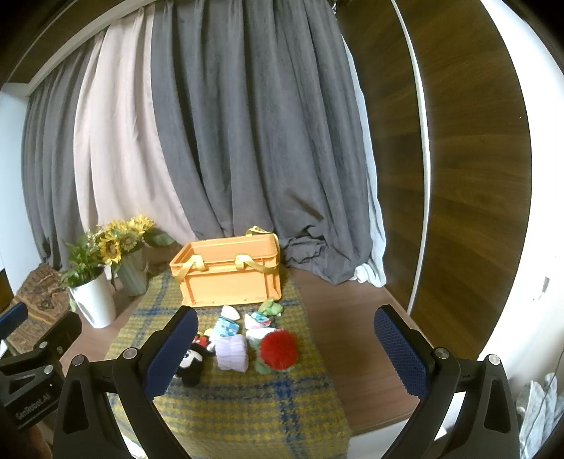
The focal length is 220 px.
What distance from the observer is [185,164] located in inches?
24.75

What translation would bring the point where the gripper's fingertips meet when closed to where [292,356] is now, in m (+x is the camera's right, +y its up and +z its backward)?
(0.012, -0.166, -0.221)

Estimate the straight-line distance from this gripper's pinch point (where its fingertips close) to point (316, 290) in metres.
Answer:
0.527

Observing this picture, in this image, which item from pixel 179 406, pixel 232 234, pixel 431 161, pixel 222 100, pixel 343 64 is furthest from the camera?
pixel 232 234

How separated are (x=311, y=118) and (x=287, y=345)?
0.564m

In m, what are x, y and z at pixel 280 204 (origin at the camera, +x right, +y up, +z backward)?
(-0.017, 0.127, -0.725)

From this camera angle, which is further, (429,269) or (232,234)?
(232,234)

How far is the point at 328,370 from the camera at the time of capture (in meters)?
0.352

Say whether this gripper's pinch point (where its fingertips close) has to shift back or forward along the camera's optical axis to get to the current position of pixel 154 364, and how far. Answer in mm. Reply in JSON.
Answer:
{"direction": "back", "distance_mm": 70}

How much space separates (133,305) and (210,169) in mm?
524

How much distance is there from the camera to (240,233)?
74.7 cm

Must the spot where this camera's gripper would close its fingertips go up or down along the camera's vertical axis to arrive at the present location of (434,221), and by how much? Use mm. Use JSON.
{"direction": "up", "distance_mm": 80}

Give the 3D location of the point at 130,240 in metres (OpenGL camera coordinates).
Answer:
(-0.471, 0.007, -0.542)

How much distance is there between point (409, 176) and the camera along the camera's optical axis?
431 mm

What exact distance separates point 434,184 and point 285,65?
0.532 meters

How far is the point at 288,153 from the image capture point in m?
0.601

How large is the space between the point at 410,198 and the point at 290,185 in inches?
13.77

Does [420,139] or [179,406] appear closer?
[179,406]

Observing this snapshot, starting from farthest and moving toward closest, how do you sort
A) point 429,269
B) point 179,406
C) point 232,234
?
1. point 232,234
2. point 429,269
3. point 179,406

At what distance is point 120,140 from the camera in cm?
58.2

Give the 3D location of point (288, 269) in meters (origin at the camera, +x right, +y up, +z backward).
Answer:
(0.011, -0.095, -0.776)

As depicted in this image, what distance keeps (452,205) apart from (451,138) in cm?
12.3

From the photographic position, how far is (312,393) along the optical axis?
11.93 inches

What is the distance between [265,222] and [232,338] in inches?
17.89

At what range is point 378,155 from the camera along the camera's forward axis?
0.550 m

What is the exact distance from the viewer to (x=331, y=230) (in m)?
0.664

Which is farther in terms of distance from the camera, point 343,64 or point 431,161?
point 343,64
